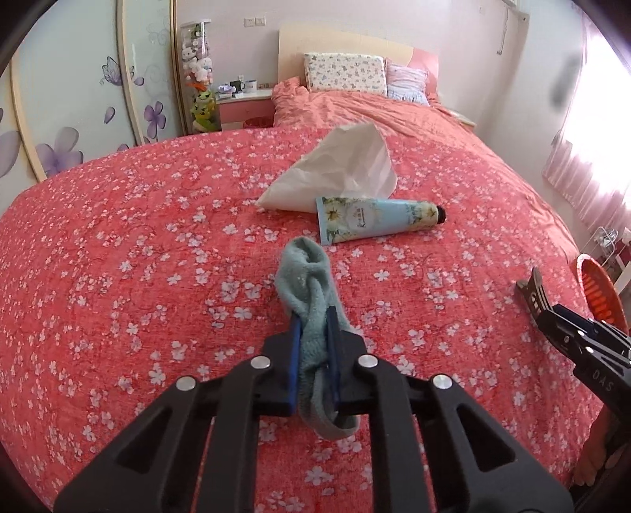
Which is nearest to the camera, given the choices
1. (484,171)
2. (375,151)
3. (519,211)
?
(375,151)

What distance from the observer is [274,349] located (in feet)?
0.285

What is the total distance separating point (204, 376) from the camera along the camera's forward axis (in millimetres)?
113

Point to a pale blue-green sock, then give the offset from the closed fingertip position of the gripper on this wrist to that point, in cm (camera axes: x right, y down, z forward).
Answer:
(308, 273), offset (-0.3, -2.7, -0.3)

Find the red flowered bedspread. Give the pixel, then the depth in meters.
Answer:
(137,245), 0.167 meters

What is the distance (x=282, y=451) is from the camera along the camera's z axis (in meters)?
0.092

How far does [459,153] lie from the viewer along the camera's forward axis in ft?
1.167

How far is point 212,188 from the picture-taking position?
0.726 feet

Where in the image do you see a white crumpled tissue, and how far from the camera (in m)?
[338,166], 0.183 m

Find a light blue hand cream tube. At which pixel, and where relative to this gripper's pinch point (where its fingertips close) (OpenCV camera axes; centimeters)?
[378, 221], offset (5.0, -6.3, 5.3)

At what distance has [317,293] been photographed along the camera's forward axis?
12.0cm

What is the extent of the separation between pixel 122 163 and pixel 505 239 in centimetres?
52.9

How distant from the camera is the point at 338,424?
85 millimetres

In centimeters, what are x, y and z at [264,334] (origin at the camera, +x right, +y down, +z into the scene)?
(-2.9, 4.4, 13.4)

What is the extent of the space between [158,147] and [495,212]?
1.608ft

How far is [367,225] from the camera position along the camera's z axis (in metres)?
0.183

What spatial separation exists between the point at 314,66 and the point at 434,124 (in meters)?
0.966

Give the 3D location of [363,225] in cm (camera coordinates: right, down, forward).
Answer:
(3.7, -2.5, 18.3)

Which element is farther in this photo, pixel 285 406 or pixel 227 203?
pixel 227 203

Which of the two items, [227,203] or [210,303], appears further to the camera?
[227,203]

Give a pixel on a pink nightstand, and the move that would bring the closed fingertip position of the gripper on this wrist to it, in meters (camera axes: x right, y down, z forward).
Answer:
(244, 104), offset (-0.508, -1.140, 1.317)

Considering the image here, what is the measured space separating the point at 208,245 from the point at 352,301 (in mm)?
113
